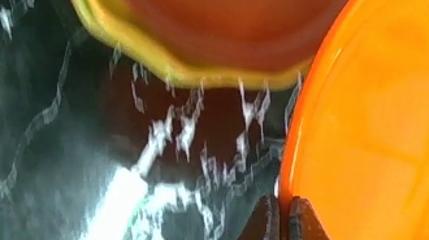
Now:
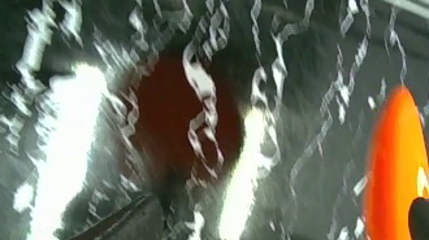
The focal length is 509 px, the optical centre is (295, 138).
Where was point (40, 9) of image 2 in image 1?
[163, 121]
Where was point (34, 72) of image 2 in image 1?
[143, 177]
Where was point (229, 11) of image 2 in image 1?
hidden
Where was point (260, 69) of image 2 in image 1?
hidden
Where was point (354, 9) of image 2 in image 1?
out of view
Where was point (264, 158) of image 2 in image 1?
out of view
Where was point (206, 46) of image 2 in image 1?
hidden
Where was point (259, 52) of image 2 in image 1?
hidden
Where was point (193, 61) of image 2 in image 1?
hidden
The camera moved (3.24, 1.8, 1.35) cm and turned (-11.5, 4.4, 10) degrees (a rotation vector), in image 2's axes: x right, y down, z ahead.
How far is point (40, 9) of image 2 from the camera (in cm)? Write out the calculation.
In image 1: (163, 121)
Lens distortion: small
Corrected for the turn = (163, 121) rotated by (11.5, -4.4, -10) degrees = (107, 44)
Shift in x = 107 − 40 = 67 px
Pixels from centre = 107 − 295 = -188 px
Depth = (focal length × move right − pixels from centre × move ahead) ÷ shift = (509 × 3.24 − (-188) × 1.35) ÷ 67 = (1649.16 − (-253.8)) ÷ 67 = 1902.96 ÷ 67 = 28.4 cm
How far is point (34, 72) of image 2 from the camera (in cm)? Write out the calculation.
In image 1: (143, 177)
Lens distortion: small
Corrected for the turn = (143, 177) rotated by (11.5, -4.4, -10) degrees = (100, 105)
Shift in x = 100 − 34 = 66 px
Pixels from centre = 100 − 295 = -195 px
Depth = (focal length × move right − pixels from centre × move ahead) ÷ shift = (509 × 3.24 − (-195) × 1.35) ÷ 66 = (1649.16 − (-263.25)) ÷ 66 = 1912.41 ÷ 66 = 29.0 cm
